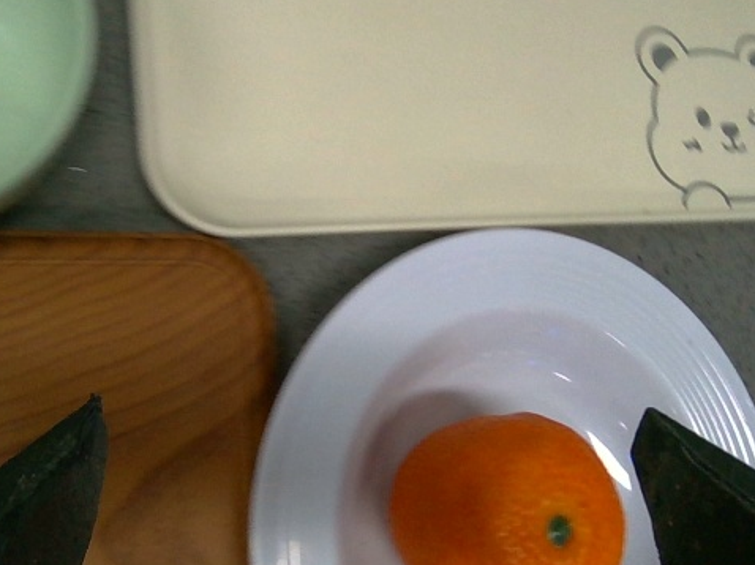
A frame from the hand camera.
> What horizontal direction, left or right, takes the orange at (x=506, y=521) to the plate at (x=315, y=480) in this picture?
left
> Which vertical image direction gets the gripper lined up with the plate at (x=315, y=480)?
down
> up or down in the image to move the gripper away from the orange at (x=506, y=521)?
up
